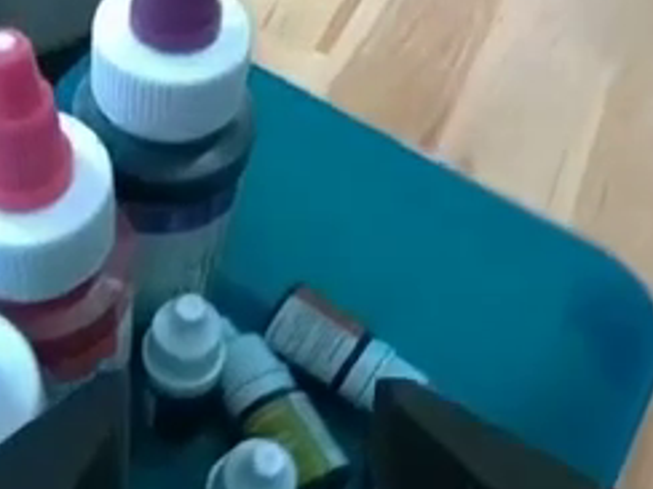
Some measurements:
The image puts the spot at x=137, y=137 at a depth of 145 mm.
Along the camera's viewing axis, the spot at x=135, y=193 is 152 mm out.
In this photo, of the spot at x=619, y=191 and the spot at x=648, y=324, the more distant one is the spot at x=619, y=191.
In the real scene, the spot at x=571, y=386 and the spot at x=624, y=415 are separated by 20 mm, point to point.
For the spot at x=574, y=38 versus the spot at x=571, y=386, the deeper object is the spot at x=574, y=38.
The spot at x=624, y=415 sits 168 mm from the camera.
